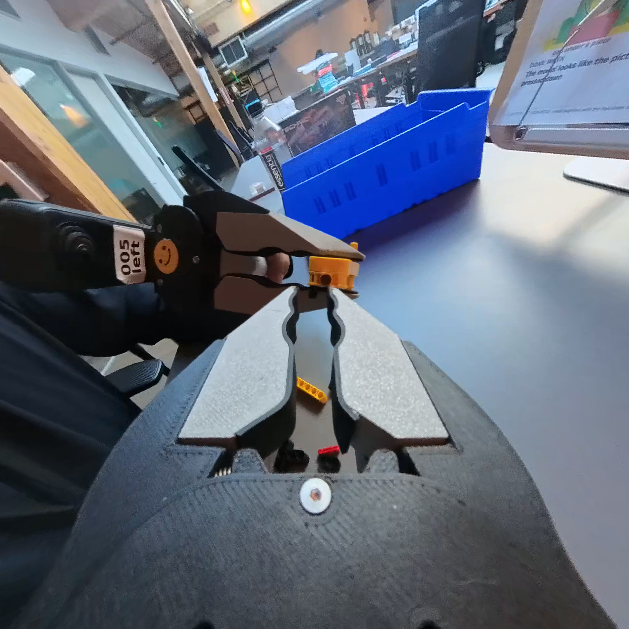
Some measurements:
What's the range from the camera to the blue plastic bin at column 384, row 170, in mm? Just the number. 352
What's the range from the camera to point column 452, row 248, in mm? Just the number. 294
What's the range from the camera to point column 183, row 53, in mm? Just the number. 3741
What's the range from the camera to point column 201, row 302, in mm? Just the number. 195
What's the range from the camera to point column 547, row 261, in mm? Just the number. 232
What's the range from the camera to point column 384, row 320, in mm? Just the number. 259
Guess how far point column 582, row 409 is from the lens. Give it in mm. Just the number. 149
